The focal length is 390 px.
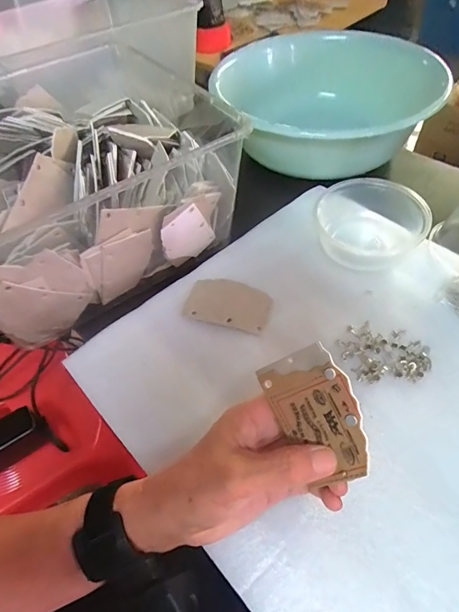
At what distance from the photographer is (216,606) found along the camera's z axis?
1.206 feet

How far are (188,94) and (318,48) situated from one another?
0.202 metres

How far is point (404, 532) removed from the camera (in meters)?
0.267

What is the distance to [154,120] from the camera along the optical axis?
480mm

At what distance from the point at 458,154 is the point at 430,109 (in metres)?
0.957

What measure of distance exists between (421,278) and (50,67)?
1.704 ft

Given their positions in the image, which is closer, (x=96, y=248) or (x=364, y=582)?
(x=364, y=582)

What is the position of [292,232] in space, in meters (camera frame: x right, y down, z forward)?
(0.070, -0.082, 0.432)

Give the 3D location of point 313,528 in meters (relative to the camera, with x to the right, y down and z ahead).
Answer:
(0.059, 0.155, 0.272)

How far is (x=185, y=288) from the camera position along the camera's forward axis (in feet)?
1.347

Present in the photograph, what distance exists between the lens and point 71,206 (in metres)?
0.295

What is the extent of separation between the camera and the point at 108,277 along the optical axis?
0.379 meters

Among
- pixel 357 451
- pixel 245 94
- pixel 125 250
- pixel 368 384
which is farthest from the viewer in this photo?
pixel 245 94

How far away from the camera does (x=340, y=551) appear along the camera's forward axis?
26.2 cm

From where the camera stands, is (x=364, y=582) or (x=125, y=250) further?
(x=125, y=250)

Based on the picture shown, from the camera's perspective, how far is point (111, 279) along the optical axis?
385 mm

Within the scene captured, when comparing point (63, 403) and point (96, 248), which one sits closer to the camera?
point (96, 248)

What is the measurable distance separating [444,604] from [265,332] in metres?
0.228

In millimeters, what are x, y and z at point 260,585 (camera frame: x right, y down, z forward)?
(20, 185, 257)

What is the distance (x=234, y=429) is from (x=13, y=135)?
41.9 cm

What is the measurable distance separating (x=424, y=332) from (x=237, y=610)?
0.317 m

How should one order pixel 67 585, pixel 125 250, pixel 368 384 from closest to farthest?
1. pixel 67 585
2. pixel 368 384
3. pixel 125 250

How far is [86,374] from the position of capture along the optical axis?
357mm
